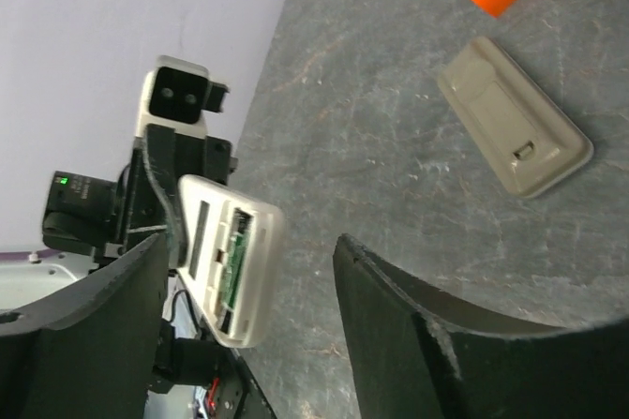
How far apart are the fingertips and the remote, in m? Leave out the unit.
0.013

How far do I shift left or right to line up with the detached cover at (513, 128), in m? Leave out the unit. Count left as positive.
-0.164

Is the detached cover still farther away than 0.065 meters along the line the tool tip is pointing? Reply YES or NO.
YES

